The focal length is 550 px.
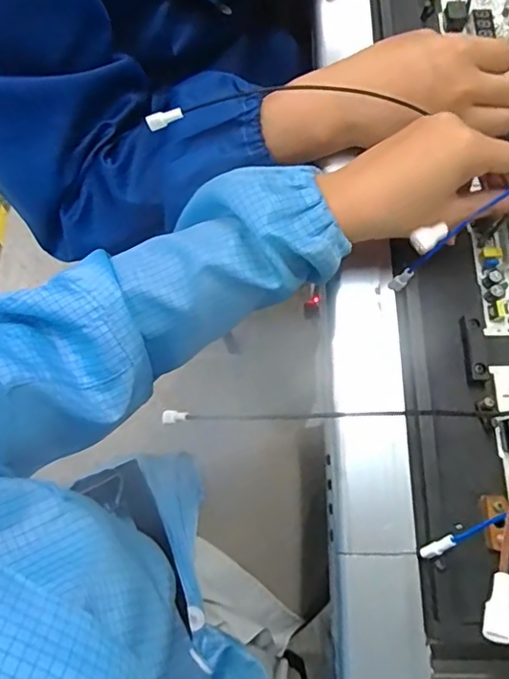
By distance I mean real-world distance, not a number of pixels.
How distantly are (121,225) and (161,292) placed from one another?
0.369 ft

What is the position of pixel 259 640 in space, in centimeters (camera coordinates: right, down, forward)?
(0.5, 26.4, 52.8)

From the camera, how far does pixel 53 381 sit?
0.335 metres

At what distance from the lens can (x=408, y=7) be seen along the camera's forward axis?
45.4 centimetres

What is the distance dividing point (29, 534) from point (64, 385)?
9.7 cm

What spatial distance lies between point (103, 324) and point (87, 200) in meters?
0.146

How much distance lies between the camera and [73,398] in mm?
345

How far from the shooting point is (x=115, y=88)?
1.402 ft

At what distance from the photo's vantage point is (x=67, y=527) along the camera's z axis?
0.935ft

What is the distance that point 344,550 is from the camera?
0.350 meters

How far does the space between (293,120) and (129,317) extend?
18.5cm

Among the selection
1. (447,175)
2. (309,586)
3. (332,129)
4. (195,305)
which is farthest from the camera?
(309,586)

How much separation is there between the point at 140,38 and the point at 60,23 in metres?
0.151

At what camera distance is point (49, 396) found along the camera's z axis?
0.332m

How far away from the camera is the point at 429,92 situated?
1.177 feet

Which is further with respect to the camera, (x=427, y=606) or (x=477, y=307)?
(x=477, y=307)

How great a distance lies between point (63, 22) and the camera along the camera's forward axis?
1.165 feet

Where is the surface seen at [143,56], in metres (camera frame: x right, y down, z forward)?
(-0.106, -0.272, 0.503)

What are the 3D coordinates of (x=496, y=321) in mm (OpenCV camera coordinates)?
(167, -15, 384)

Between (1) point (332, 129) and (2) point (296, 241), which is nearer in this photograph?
(2) point (296, 241)

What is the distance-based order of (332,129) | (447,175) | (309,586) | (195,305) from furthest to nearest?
(309,586)
(332,129)
(195,305)
(447,175)

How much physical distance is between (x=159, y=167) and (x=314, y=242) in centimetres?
16.0

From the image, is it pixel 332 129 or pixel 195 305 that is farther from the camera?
pixel 332 129
